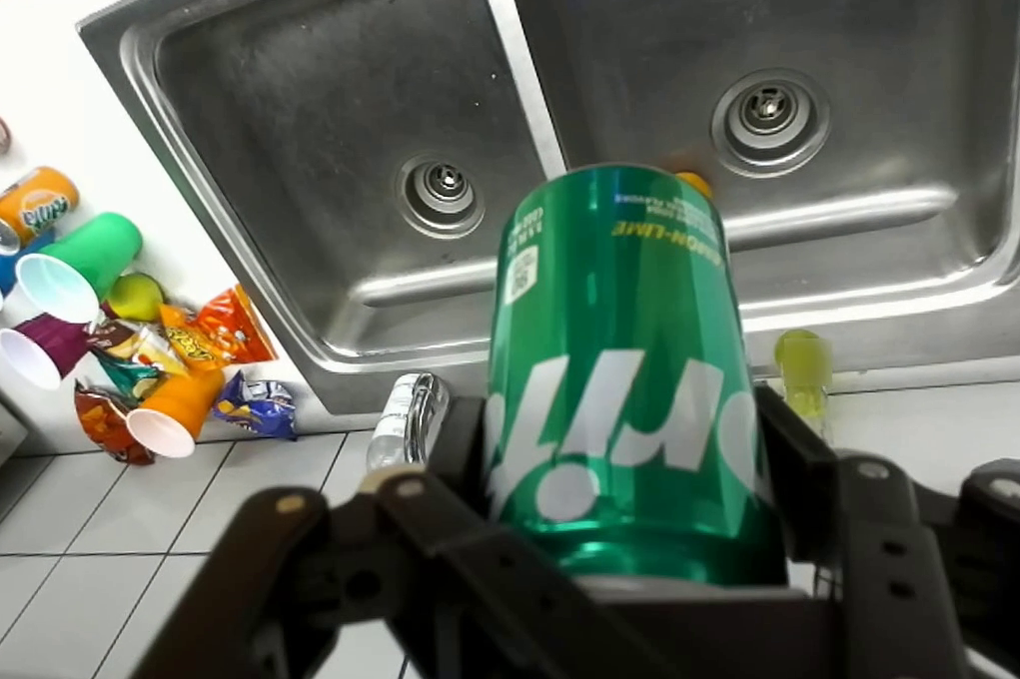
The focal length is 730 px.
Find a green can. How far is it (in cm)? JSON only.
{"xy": [624, 457], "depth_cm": 11.8}
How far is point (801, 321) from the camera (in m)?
0.733
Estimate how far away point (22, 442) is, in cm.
132.9
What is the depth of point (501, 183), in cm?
84.3
